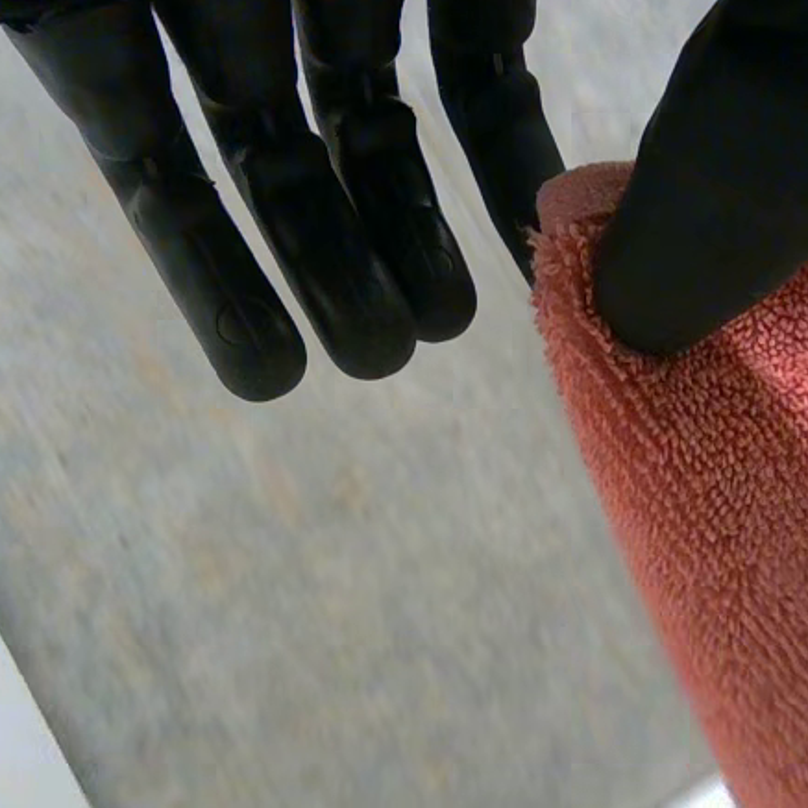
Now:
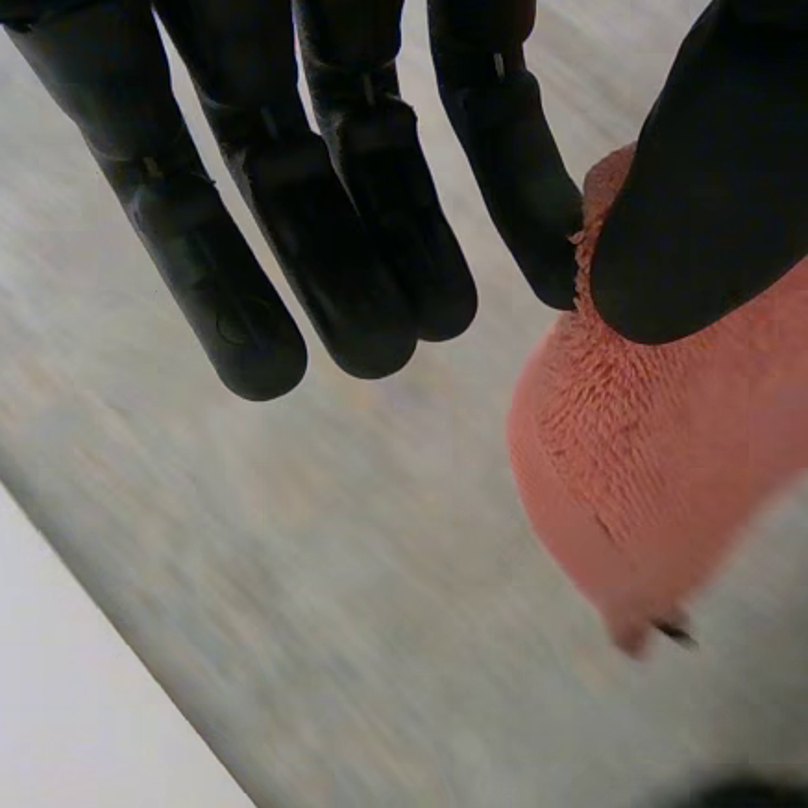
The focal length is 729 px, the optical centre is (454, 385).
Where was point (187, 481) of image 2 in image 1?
[115, 540]
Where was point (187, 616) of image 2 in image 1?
[86, 662]
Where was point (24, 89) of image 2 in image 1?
[42, 136]
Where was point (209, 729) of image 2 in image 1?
[83, 768]
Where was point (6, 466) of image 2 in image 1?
out of view
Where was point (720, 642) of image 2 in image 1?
[537, 768]
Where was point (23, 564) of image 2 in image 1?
out of view
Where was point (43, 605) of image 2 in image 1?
out of view
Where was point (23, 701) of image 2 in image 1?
out of view
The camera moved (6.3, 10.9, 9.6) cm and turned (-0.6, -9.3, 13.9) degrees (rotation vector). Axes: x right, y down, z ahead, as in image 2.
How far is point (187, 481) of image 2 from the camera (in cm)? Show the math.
In image 1: (115, 540)
Lens distortion: small
Without the rotation = (115, 540) rotated by (0.6, 9.3, -13.9) degrees = (292, 583)
Shift in x = 292 − 187 = 105 px
Pixels from centre = 292 − 454 = -162 px
Depth = (focal length × move right − pixels from centre × move ahead) / shift = (729 × 6.3 − (-162) × 9.6) / 105 = (4592.7 − (-1555.2)) / 105 = 6147.9 / 105 = 58.6 cm
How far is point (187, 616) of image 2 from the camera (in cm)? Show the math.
In image 1: (86, 662)
Lens distortion: small
Without the rotation = (86, 662) rotated by (0.6, 9.3, -13.9) degrees = (294, 699)
Shift in x = 294 − 187 = 107 px
Pixels from centre = 294 − 454 = -160 px
Depth = (focal length × move right − pixels from centre × move ahead) / shift = (729 × 6.3 − (-160) × 9.6) / 107 = (4592.7 − (-1536)) / 107 = 6128.7 / 107 = 57.3 cm
